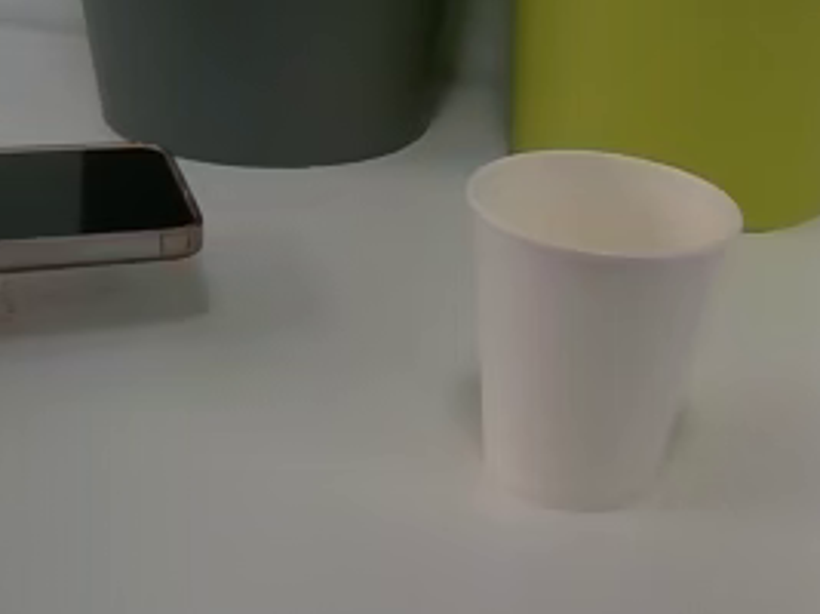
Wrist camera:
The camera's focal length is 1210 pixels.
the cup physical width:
0.058 m
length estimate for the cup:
0.099 m
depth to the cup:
0.295 m
